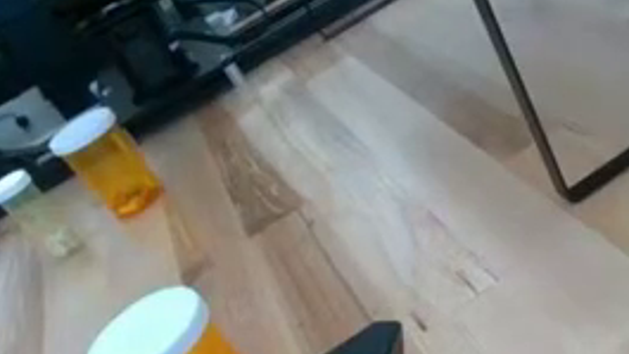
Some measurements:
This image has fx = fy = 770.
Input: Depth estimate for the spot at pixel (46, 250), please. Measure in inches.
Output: Depth: 24 in.
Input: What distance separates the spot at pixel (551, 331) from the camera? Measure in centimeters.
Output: Maybe 28 cm.
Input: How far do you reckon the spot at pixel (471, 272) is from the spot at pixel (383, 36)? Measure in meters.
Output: approx 0.34 m
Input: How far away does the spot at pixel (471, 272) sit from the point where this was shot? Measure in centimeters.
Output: The spot at pixel (471, 272) sits about 33 cm away.
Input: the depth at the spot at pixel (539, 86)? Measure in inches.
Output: Somewhere near 17 in.
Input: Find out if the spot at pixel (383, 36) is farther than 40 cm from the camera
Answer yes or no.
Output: Yes
